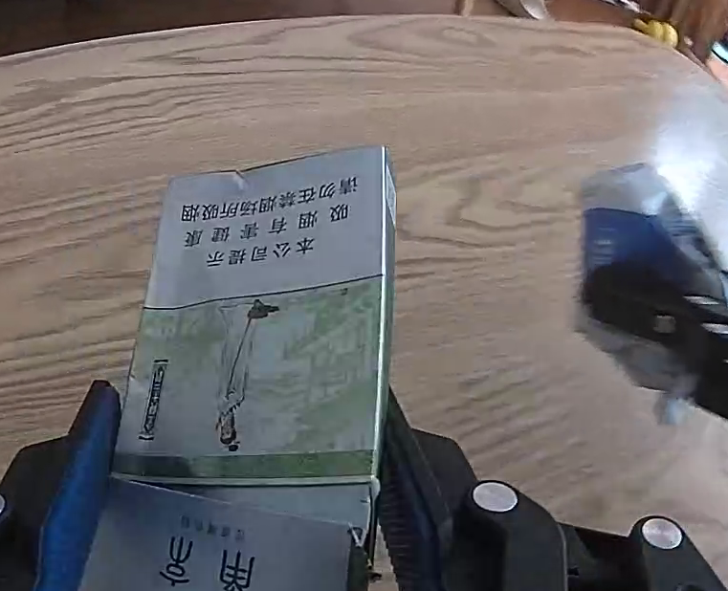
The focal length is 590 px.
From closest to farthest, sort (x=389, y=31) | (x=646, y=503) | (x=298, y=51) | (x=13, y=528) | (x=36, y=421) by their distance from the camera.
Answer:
1. (x=13, y=528)
2. (x=36, y=421)
3. (x=646, y=503)
4. (x=298, y=51)
5. (x=389, y=31)

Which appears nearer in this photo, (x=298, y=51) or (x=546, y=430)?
(x=546, y=430)

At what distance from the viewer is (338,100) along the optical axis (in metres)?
0.34

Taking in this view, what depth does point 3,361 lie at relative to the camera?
199 mm

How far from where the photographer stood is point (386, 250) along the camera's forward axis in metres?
0.12

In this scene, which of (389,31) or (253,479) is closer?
(253,479)

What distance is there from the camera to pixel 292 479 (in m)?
0.10

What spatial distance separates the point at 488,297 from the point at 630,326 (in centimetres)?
10.8

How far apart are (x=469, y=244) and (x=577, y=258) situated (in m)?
0.07

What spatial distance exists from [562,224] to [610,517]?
0.17 m

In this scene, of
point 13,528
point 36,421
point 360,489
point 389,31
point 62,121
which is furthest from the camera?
point 389,31

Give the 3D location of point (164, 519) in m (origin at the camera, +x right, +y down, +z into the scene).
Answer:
(-0.034, 0.041, 0.095)

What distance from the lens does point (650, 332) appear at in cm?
16.2

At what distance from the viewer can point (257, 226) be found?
4.85 inches

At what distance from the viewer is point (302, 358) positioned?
108 millimetres

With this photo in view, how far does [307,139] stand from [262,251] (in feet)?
0.69

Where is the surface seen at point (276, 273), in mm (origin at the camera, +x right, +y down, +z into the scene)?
(-17, -5, 117)

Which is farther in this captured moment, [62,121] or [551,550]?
[62,121]

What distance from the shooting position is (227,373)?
4.32 inches

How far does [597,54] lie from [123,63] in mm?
406

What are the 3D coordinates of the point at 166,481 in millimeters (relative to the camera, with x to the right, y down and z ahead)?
(-35, 35, 100)

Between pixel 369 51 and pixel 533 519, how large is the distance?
0.37 metres

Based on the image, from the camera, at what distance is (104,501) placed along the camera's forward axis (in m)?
0.10
